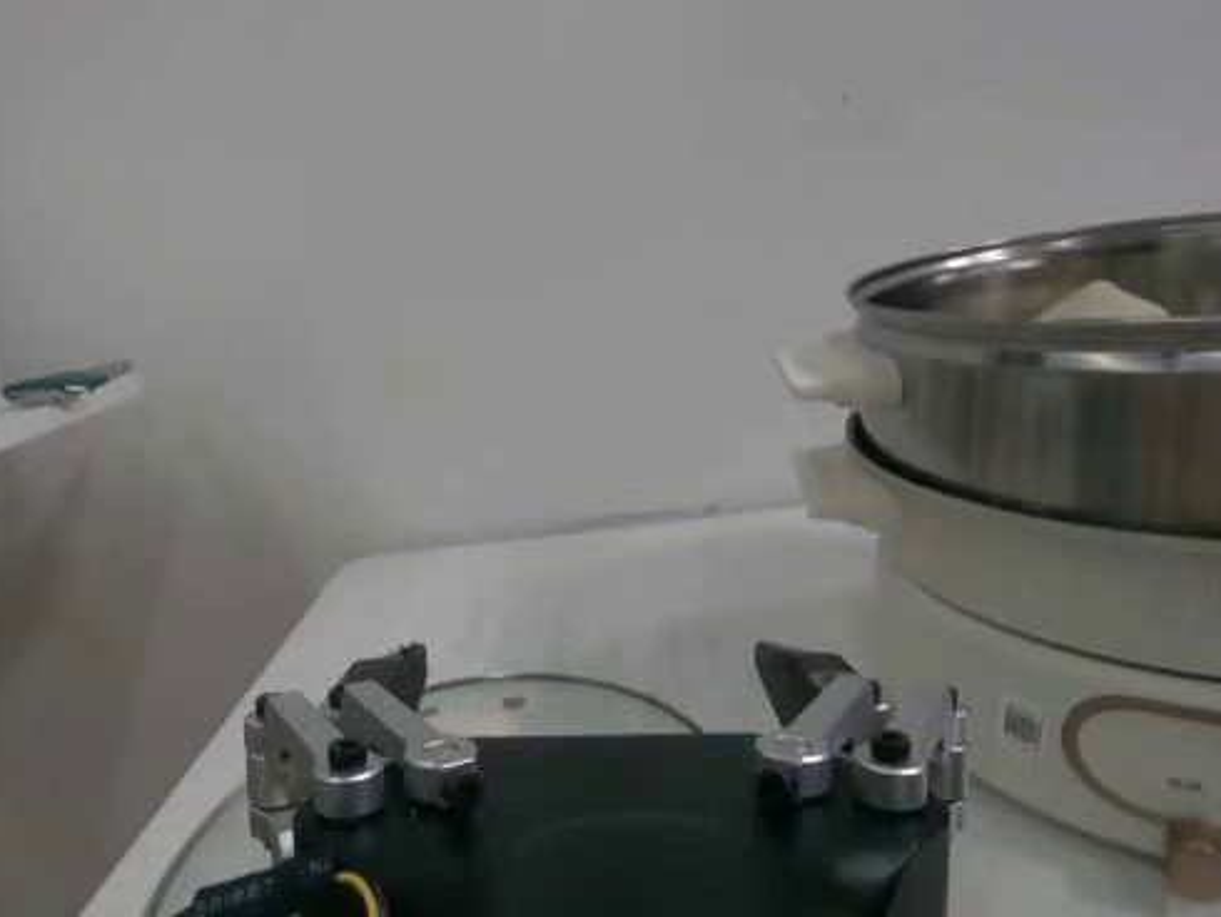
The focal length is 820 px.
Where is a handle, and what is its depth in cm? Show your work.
Pixel: (838, 375)
Edges: (778, 371), (898, 371)
Size in the image = 898 - 778 = 120 px
Real size ≈ 5.3 cm
Distance from the camera = focal length * real size / size in the image = 820 * 5.3 / 120 = 36.2 cm
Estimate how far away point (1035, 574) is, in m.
0.310
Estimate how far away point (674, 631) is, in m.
0.554
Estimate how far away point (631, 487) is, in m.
0.733
